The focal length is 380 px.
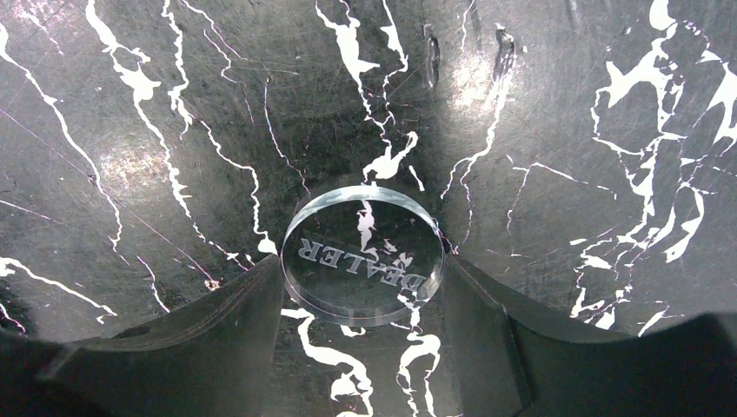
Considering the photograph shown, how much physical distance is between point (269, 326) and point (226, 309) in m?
0.038

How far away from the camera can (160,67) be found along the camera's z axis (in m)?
0.112

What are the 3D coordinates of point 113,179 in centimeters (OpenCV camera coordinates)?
(-8.9, -1.2, 13.0)

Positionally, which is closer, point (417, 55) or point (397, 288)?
point (417, 55)

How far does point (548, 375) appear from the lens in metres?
0.062

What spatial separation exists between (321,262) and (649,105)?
0.127 metres

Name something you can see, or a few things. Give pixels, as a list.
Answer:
- clear round disc marked DEALER (361, 239)

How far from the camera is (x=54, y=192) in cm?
13.2

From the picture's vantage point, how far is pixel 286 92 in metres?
0.117

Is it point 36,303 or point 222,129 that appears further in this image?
point 36,303

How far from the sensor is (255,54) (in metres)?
0.111

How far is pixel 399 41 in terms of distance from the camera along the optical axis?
11.1 cm

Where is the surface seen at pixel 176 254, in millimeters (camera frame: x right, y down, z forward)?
(-76, 17, 149)

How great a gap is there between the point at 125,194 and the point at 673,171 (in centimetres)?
20.0

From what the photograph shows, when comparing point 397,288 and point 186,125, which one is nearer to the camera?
point 186,125

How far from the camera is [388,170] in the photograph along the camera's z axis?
133 mm

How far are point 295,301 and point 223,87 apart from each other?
0.280 feet

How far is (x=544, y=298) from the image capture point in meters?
0.169
